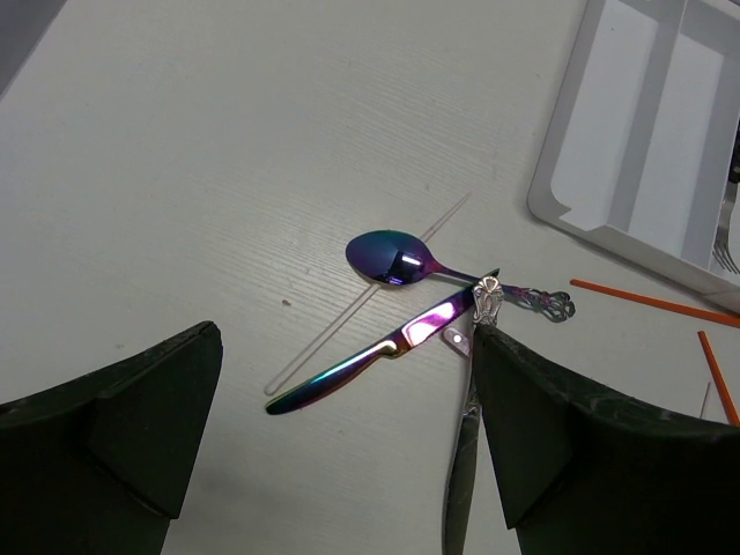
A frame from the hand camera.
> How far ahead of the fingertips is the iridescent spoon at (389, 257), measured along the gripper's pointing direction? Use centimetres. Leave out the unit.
15.8
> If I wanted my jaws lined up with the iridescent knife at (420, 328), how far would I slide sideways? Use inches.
right by 2.0
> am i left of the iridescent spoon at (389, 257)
Yes.
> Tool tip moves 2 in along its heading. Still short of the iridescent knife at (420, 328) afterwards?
Yes.
